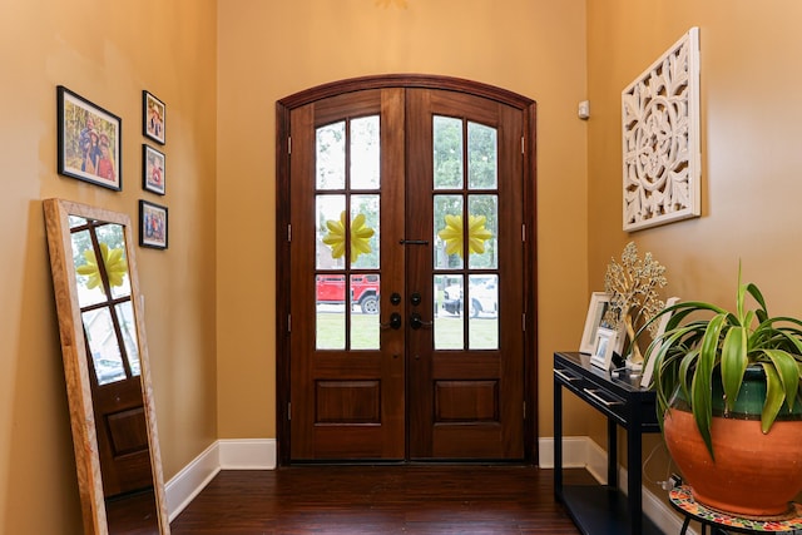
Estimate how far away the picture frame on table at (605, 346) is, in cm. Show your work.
Opposite edges: (609, 328), (599, 368)
Real span ≈ 19.4 cm
Span in pixels = sqrt((609 - 599)^2 + (368 - 328)^2) = 41 px
Focal length ≈ 560 px
Distance = focal length * real span / span in pixels = 560 * 19.4 / 41 = 265.0 cm
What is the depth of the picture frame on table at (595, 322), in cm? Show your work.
Opposite edges: (602, 291), (586, 354)
Real span ≈ 35.2 cm
Span in pixels = sqrt((602 - 586)^2 + (354 - 291)^2) = 65 px
Distance = focal length * real span / span in pixels = 560 * 35.2 / 65 = 303.3 cm
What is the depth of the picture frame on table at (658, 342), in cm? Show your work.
Opposite edges: (673, 296), (642, 387)
Real span ≈ 37.0 cm
Span in pixels = sqrt((673 - 642)^2 + (387 - 296)^2) = 96 px
Distance = focal length * real span / span in pixels = 560 * 37.0 / 96 = 215.8 cm
